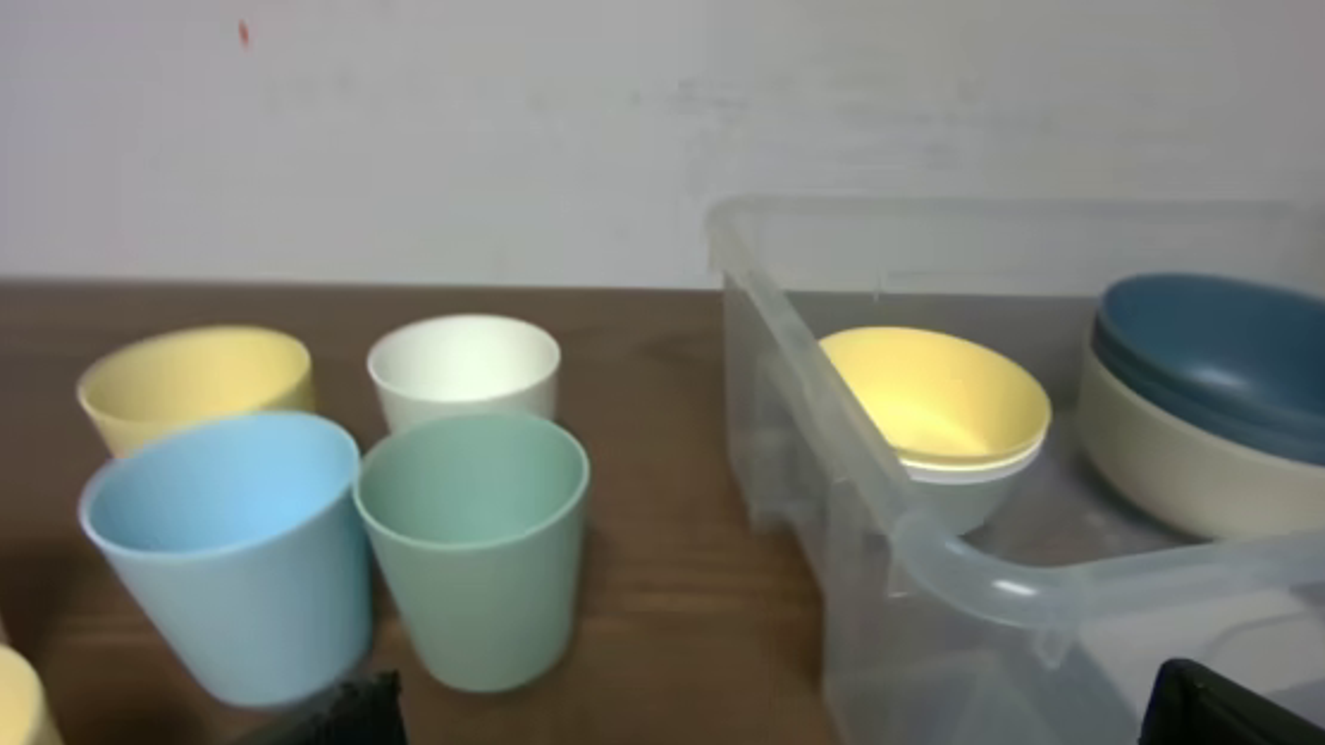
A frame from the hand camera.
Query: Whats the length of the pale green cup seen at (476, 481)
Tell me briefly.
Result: About 101 mm, I think.
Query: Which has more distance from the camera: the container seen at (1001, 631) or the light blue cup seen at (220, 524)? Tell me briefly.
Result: The light blue cup is the more distant one.
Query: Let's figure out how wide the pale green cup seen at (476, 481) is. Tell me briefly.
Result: Somewhere near 66 mm.
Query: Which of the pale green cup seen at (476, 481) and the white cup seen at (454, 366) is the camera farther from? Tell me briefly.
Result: I think the white cup.
